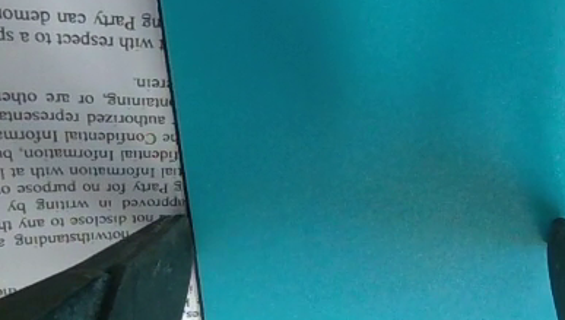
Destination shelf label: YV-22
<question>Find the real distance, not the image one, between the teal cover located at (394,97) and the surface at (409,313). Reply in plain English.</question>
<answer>Just about 6 cm.</answer>
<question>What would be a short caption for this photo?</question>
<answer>Teal sheet lying over a printed page</answer>
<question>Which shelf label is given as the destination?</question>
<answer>The destination shelf label is YV-22.</answer>
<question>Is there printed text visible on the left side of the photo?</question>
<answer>Yes, there is.</answer>
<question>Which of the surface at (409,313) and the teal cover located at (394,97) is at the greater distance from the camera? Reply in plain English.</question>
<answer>The surface at (409,313) is the farther one.</answer>
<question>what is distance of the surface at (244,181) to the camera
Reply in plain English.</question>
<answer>14 cm or so.</answer>
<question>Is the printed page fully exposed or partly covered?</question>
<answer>The printed page is partly covered.</answer>
